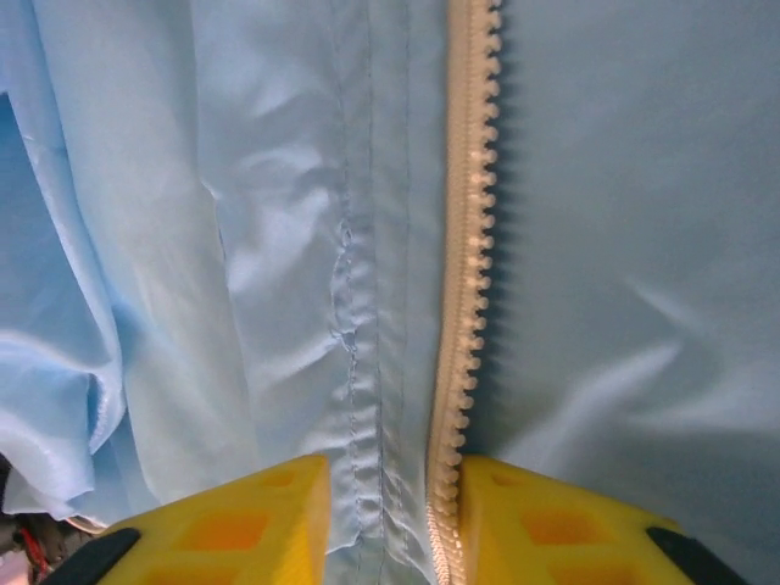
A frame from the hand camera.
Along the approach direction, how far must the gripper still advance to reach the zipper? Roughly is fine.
1 cm
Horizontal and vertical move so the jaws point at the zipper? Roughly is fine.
Right: 1 cm, up: 8 cm
